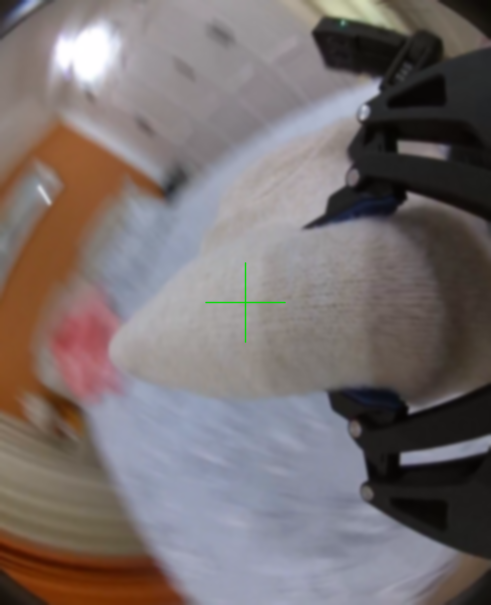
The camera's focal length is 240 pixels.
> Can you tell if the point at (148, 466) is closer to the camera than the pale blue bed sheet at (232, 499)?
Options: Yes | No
No
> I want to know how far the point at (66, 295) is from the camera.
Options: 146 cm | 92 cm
146 cm
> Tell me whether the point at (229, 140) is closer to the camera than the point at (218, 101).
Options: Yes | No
No
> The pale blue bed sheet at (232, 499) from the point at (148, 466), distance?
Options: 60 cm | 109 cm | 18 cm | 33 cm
33 cm
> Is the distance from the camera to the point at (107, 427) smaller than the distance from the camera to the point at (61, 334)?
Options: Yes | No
Yes
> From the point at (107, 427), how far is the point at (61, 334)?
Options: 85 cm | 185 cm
85 cm
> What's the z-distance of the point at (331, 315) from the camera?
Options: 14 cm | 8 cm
8 cm
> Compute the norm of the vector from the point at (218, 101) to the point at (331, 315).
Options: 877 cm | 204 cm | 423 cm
204 cm
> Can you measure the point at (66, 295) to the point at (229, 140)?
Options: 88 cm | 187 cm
187 cm
